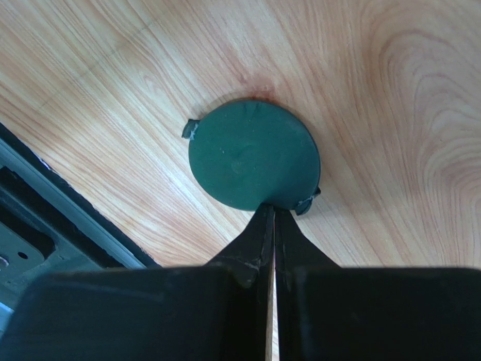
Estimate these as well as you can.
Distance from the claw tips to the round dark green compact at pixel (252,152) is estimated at 1.4 in.
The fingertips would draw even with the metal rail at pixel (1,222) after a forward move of 0.5 in.
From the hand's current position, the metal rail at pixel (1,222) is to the left.
